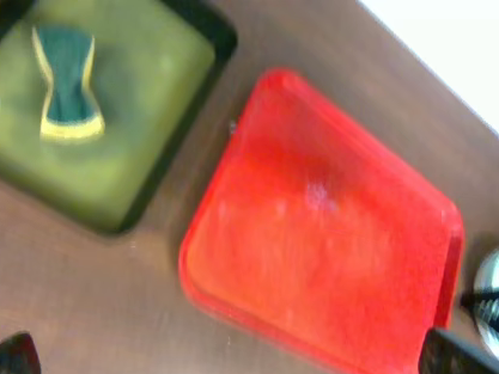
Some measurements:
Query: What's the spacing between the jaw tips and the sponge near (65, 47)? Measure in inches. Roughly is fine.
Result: 13 in
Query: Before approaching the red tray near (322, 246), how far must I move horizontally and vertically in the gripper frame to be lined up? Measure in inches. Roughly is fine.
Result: right: 4 in, down: 7 in
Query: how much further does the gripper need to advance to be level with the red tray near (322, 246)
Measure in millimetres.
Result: 347 mm
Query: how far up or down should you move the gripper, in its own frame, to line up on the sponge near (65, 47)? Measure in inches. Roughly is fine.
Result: up: 2 in
